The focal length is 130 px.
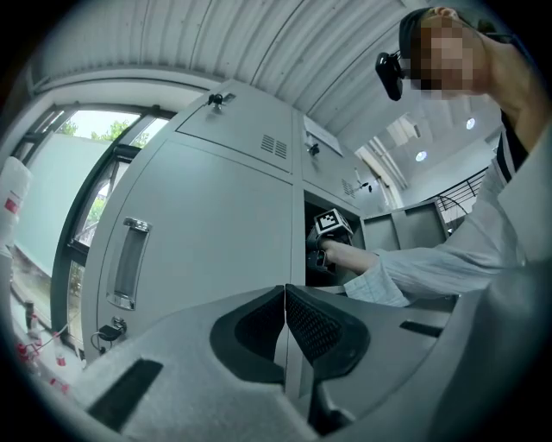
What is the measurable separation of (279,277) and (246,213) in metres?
0.111

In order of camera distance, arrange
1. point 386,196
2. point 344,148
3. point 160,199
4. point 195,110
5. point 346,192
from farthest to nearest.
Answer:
point 386,196 → point 344,148 → point 346,192 → point 195,110 → point 160,199

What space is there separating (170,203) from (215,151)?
12.5cm

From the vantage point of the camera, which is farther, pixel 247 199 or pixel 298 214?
pixel 298 214

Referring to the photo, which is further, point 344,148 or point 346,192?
point 344,148

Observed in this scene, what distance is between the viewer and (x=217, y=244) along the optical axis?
162 millimetres

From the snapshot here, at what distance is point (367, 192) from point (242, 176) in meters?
0.572

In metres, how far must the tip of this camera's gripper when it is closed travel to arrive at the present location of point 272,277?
0.082

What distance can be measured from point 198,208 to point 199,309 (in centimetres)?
14.0

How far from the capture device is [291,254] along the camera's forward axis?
21.5 cm

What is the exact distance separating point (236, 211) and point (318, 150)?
0.949 ft

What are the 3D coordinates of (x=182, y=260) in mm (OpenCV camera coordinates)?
(-117, 48, 133)

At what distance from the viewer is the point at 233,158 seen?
22.3 centimetres

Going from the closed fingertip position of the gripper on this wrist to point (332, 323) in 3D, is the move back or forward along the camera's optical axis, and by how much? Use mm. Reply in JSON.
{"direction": "back", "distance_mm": 55}

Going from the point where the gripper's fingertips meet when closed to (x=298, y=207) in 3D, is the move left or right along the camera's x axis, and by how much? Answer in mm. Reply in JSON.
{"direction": "right", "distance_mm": 32}

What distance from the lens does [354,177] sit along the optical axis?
503mm

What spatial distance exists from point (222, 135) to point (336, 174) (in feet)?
1.198

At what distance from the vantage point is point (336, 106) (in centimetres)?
119.3

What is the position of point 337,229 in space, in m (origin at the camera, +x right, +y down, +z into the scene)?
(0.143, 0.020, 0.304)

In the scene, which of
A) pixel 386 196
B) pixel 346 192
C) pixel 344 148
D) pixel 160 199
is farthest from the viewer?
pixel 386 196

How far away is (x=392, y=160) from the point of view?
11.957 ft

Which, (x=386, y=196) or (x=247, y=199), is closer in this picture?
(x=247, y=199)

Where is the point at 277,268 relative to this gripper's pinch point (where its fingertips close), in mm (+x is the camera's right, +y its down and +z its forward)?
(-11, 19, 83)

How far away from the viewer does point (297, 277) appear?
0.204 meters

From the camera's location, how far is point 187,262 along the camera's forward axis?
0.136 metres

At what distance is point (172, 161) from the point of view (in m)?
0.163

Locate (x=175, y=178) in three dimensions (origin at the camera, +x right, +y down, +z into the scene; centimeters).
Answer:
(-15.4, -6.4, 15.8)
